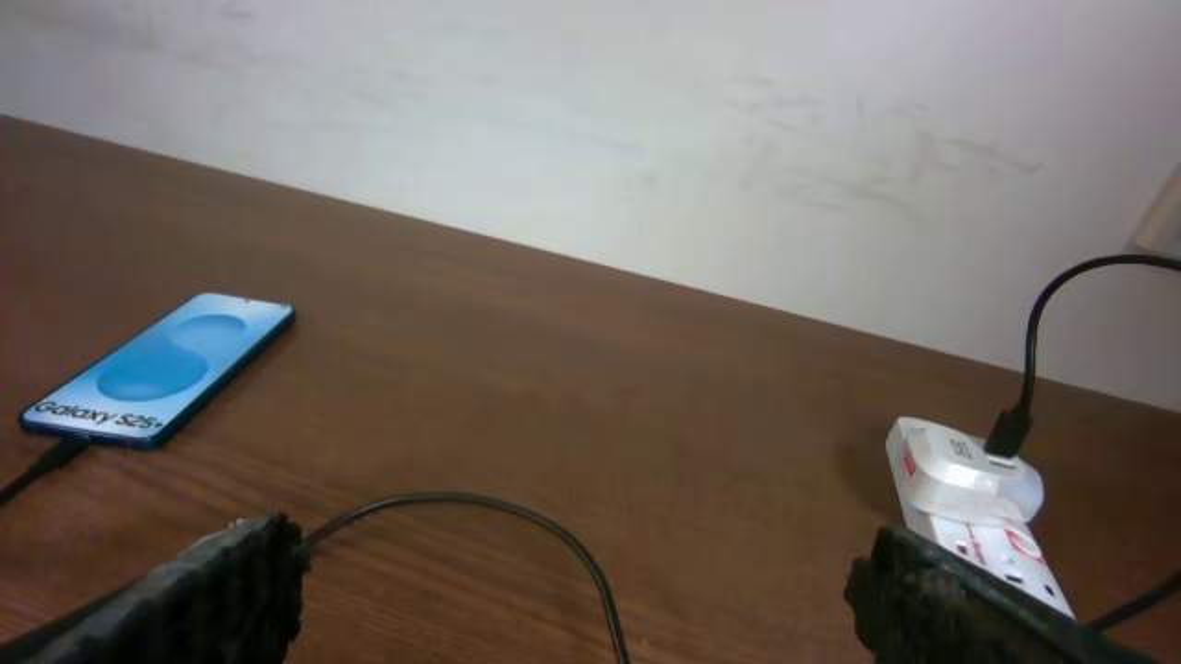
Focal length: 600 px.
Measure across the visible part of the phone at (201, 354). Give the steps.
True size ≈ 15.4 cm
Edges: (79, 436), (277, 304)
Apparent size = √((277 - 79)² + (436 - 304)²) = 238 px
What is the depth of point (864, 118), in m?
0.518
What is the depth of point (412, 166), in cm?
64.0
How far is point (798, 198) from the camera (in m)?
0.562
